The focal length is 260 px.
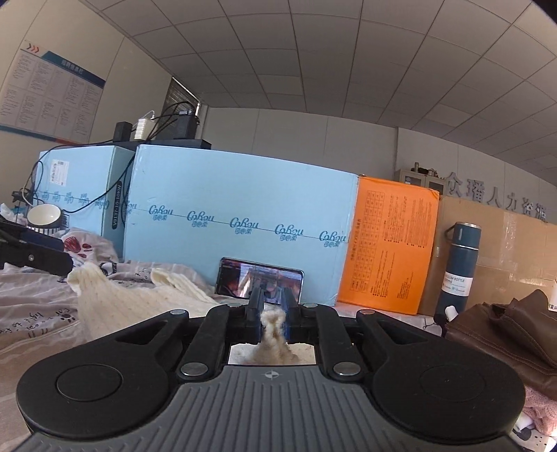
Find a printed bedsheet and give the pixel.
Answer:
(38, 313)

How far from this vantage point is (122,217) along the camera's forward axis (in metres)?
0.542

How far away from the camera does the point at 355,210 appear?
481mm

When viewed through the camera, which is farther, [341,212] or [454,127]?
[454,127]

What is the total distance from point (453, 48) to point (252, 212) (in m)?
2.430

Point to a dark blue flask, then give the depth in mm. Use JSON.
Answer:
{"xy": [460, 261], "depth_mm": 394}

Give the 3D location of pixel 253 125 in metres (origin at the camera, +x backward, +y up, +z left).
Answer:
(-4.099, 1.767, 0.262)

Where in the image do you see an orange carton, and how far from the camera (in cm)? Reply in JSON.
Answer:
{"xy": [393, 243], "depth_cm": 49.9}

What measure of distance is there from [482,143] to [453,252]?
13.877 feet

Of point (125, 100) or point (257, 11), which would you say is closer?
point (257, 11)

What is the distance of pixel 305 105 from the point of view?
145.35 inches

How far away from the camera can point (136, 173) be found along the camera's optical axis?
47.0cm

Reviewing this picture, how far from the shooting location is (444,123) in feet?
9.432

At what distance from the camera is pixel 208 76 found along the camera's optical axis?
10.070 ft

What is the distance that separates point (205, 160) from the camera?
46.9 cm

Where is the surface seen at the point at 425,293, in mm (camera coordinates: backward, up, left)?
(-474, -134, -335)

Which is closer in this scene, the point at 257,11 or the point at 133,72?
the point at 257,11

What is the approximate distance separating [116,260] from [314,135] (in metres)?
3.959

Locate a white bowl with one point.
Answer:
(44,214)

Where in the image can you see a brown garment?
[505,330]

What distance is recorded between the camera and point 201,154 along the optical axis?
0.469 m

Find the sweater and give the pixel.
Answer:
(139, 296)

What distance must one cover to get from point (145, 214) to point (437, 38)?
245.6cm
